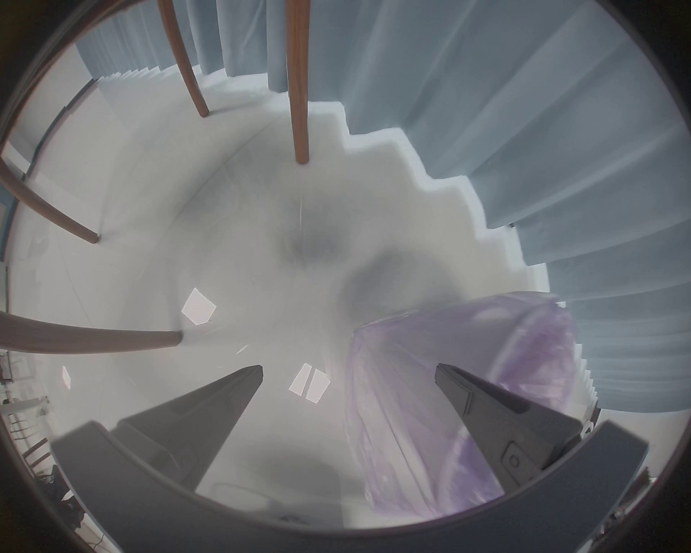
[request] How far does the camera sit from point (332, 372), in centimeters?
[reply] 29.6 cm.
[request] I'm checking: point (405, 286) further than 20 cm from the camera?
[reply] Yes.
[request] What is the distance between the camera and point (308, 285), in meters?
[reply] 0.312 m.
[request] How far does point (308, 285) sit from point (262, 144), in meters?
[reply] 0.329 m.
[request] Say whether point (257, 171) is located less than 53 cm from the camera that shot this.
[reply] Yes.
